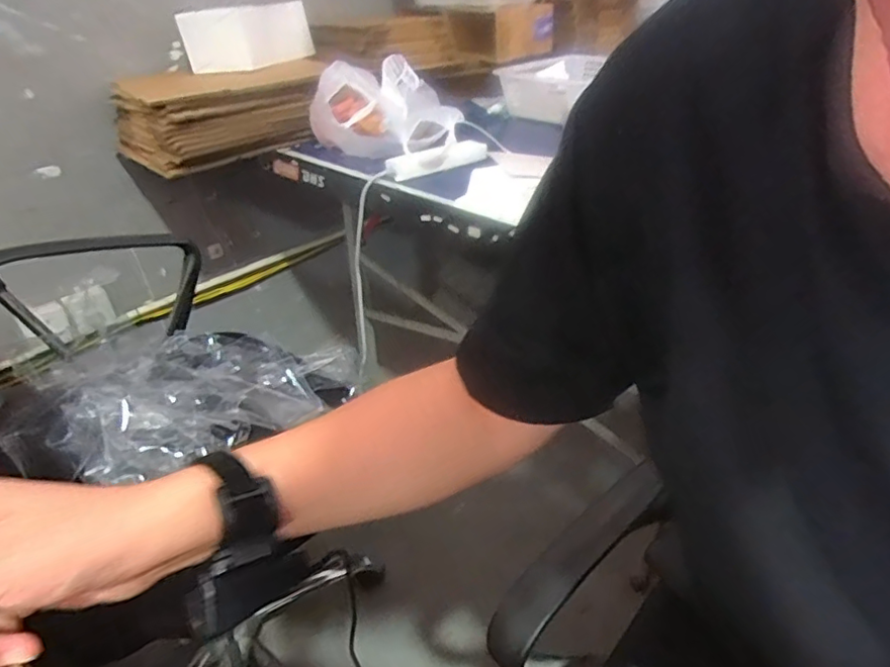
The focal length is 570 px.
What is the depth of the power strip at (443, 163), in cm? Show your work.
Edges: (388, 170), (487, 147)
True size ~ 18.2 cm
Apparent size = sqrt((487 - 388)**2 + (170 - 147)**2) = 102 px
Distance from the camera = focal length * true size / apparent size = 570 * 18.2 / 102 = 101.7 cm
